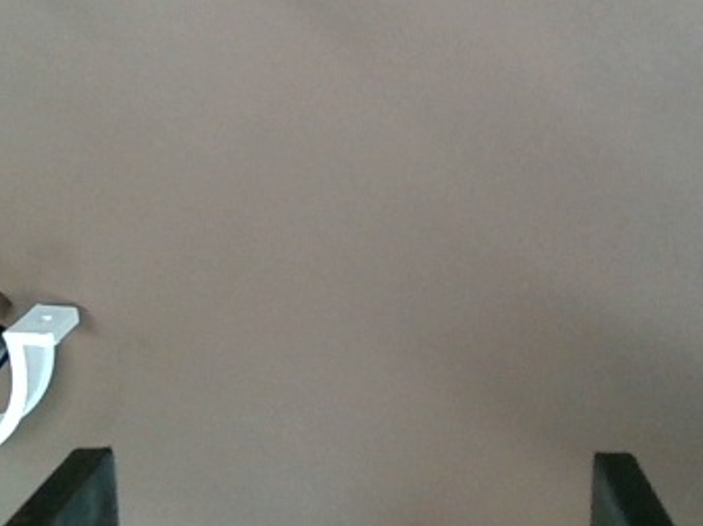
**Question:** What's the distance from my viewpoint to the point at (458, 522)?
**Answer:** 16.9 inches

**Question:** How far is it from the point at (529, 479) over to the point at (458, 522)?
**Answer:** 1.9 inches

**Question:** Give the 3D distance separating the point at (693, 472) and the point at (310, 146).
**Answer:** 9.3 inches

